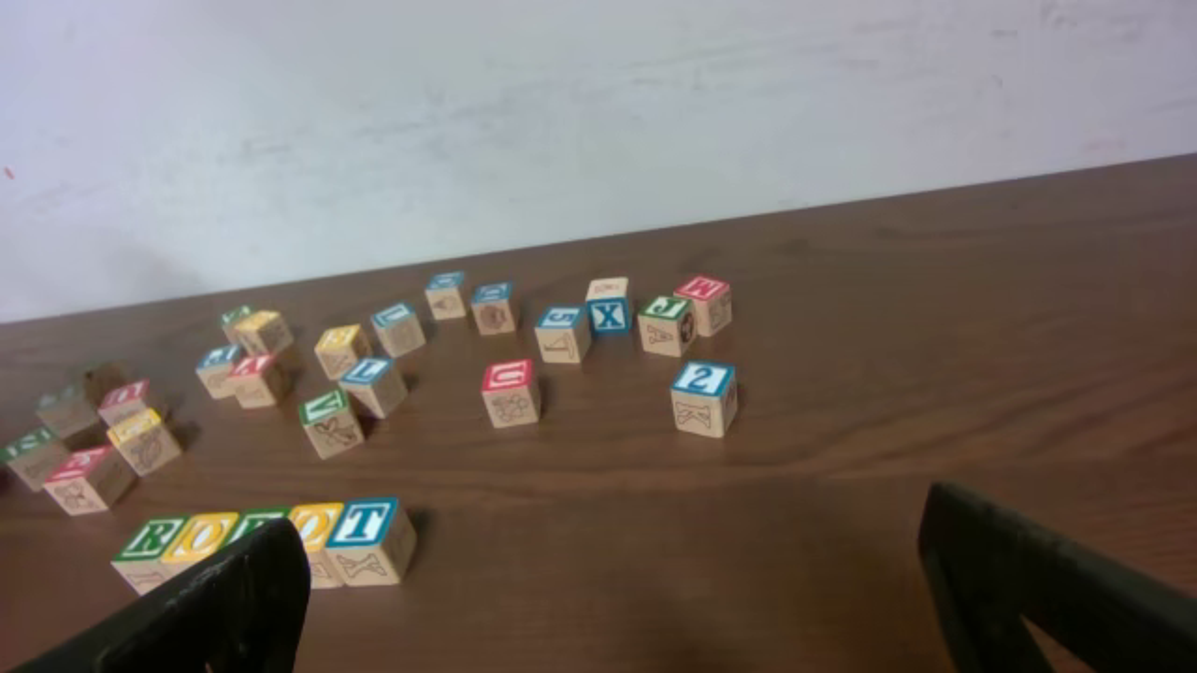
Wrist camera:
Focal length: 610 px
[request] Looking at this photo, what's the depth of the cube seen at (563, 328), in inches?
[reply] The cube seen at (563, 328) sits about 16.7 in away.
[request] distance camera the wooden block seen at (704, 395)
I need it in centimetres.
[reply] Roughly 33.4 cm.
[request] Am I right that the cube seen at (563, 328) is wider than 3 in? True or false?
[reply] false
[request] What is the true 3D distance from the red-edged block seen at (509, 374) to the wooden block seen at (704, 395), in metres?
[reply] Approximately 0.126 m.
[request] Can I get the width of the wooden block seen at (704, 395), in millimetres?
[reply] About 36 mm across.
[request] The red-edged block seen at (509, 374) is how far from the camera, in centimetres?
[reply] The red-edged block seen at (509, 374) sits about 38.7 cm away.
